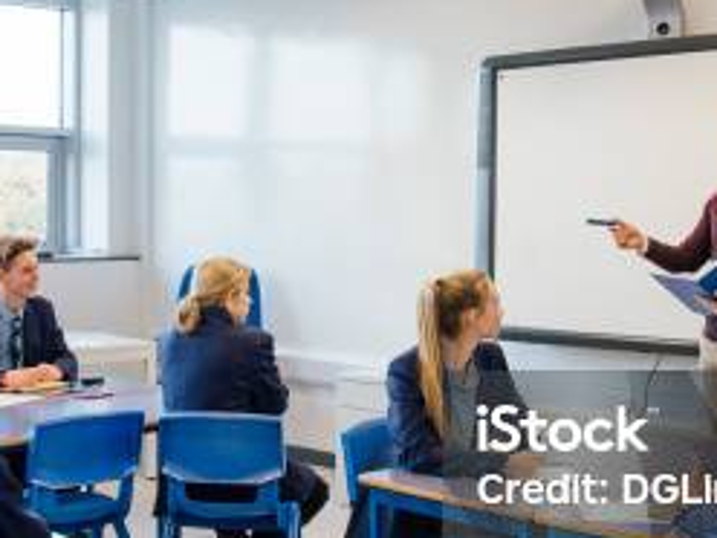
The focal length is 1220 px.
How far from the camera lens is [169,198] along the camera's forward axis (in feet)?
27.2

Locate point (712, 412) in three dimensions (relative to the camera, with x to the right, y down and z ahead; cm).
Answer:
(145, 59, 509)

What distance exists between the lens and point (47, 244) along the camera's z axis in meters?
8.46

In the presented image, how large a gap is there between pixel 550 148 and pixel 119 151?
137 inches

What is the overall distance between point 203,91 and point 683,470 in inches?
212

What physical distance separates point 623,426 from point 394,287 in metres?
2.23

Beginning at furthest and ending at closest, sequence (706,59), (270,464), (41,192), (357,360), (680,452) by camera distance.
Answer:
(41,192)
(357,360)
(706,59)
(270,464)
(680,452)

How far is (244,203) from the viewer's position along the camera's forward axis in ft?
25.5

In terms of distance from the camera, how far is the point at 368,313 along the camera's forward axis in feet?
23.5

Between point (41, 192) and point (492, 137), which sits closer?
point (492, 137)

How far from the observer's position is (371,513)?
142 inches

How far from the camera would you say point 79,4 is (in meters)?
8.45

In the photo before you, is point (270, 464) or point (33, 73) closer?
point (270, 464)

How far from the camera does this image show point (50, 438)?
3.82 metres

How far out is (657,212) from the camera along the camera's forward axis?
5.72m

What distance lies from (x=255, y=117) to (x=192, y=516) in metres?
3.93

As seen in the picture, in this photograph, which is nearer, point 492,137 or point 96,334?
point 492,137

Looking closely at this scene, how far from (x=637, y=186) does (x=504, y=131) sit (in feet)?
2.65

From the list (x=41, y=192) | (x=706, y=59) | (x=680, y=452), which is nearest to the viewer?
(x=680, y=452)

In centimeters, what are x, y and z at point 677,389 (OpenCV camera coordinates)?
(146, 55, 570)

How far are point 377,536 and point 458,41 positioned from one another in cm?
365

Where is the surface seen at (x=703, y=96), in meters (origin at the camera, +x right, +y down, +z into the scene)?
(1.53, -0.77, 5.51)

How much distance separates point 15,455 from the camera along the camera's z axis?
3.97 meters
